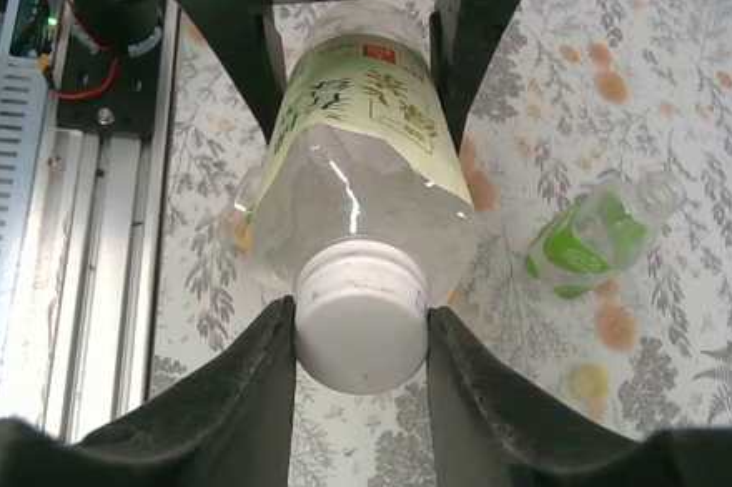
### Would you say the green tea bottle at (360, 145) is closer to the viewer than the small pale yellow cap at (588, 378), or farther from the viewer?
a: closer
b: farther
a

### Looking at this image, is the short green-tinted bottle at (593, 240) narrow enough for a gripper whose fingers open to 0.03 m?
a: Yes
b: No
b

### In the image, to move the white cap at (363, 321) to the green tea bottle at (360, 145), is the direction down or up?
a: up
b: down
a

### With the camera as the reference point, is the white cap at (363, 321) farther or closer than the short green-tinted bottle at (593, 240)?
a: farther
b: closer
b

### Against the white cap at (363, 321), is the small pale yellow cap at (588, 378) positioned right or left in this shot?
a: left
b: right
b

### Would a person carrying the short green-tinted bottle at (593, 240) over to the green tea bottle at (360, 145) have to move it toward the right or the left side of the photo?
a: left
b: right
a

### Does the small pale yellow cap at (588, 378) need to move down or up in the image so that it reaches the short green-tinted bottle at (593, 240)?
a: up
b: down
a

